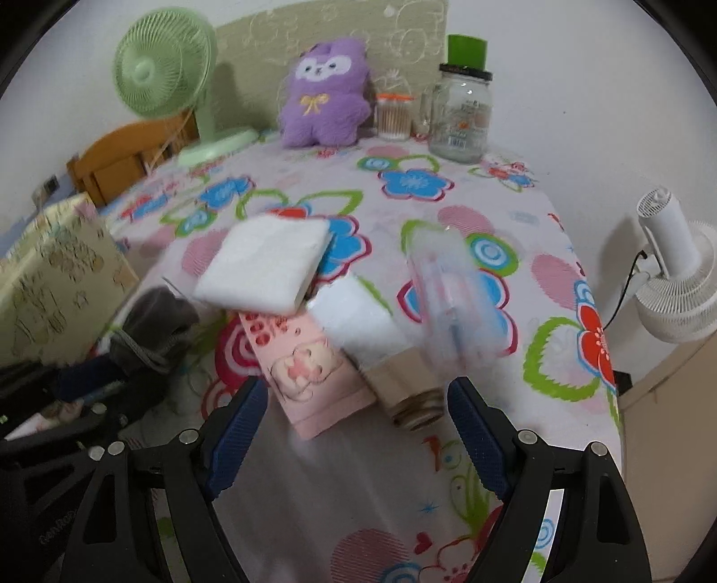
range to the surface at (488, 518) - 8.7 centimetres
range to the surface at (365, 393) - 12.3 centimetres
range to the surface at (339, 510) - 9.5 centimetres
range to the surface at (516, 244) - 20.8 centimetres
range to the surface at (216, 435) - 7.2 centimetres
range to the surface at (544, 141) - 34.6 centimetres
